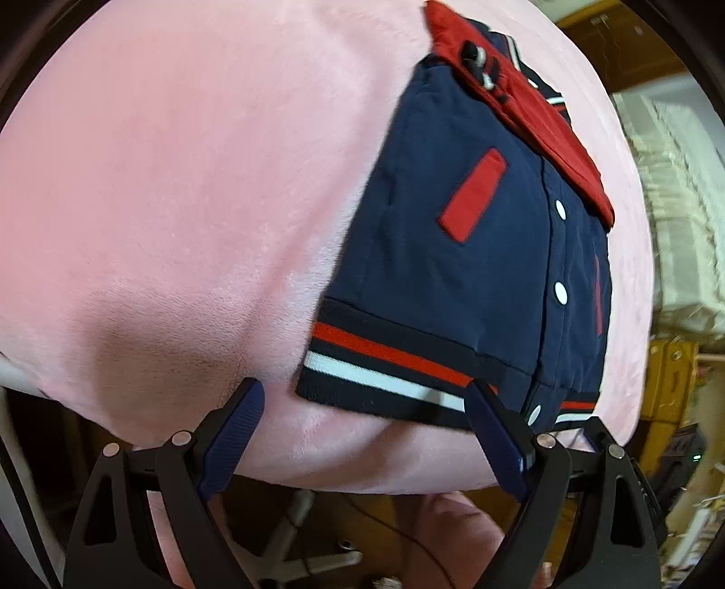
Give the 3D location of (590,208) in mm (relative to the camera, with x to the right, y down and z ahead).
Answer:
(266, -112, 226)

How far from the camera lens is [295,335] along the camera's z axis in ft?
0.362

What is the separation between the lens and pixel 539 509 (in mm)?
42

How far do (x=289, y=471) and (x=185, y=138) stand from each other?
0.165 m

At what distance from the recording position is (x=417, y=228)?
0.129 meters

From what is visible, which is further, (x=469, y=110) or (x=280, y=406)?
(x=469, y=110)

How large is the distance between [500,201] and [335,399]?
0.152 meters

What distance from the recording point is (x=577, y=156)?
21.9 centimetres

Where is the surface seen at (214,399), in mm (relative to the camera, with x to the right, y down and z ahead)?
(-58, 38, 99)

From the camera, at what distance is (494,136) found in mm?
164

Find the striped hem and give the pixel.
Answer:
(390, 358)

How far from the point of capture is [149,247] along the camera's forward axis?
8.9 centimetres

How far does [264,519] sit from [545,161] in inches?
35.99

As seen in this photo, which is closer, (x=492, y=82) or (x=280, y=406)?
(x=280, y=406)

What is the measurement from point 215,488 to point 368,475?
90mm

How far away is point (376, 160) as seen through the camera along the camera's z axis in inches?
5.15

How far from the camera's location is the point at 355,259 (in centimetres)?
12.0
